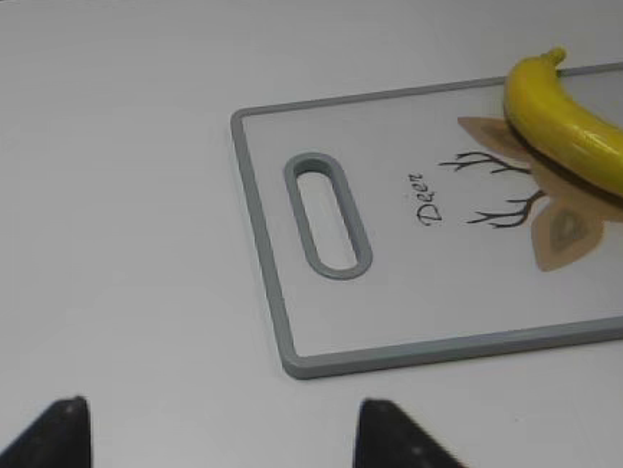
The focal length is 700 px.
Q: in the photo, which way should the gripper shift sideways to get in line with the banana at pixel (612, 159)?
A: Right.
Q: Would going 180 mm forward leave the gripper's fingertips short of the banana at pixel (612, 159)?
A: Yes.
